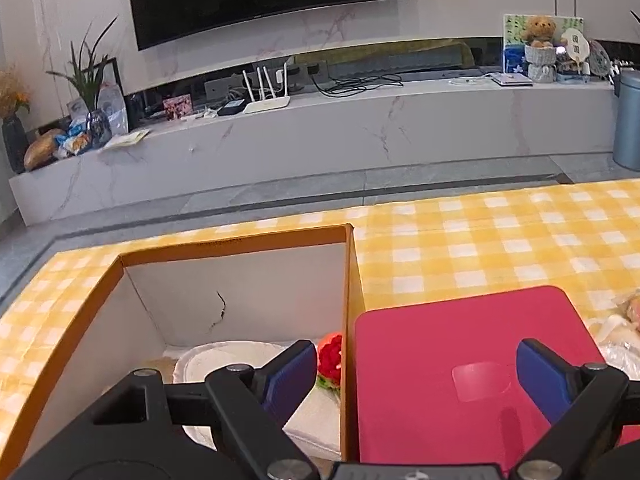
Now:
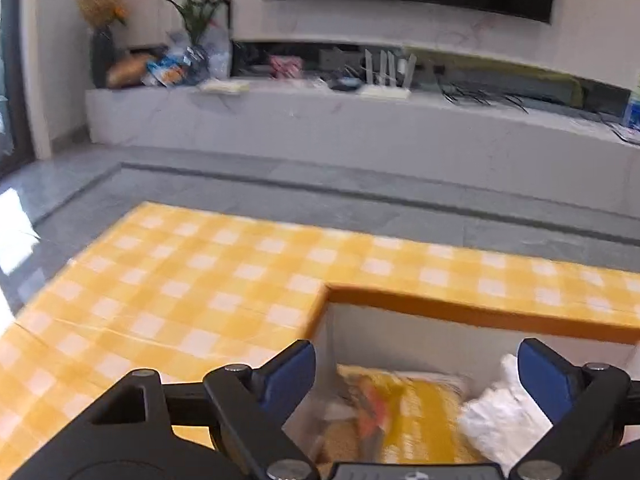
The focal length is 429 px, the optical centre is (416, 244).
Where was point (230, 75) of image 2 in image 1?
[129, 128]
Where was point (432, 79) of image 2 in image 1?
[308, 80]
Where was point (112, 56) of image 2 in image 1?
[24, 140]
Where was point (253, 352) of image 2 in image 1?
hidden
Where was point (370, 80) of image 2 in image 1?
[252, 98]
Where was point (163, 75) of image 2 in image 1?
[72, 145]
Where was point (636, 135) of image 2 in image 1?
[515, 77]
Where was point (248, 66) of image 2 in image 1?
[148, 115]
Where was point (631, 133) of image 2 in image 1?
[510, 77]
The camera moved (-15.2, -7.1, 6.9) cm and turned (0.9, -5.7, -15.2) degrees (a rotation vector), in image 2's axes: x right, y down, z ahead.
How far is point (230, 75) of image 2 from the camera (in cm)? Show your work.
Match in image 1: (129, 128)
Lens distortion: too large to triangulate
Depth by eye ~ 170.1 cm
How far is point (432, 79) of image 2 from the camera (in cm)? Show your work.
Match in image 1: (308, 80)
Lens distortion: too large to triangulate
Depth by eye ~ 164.1 cm
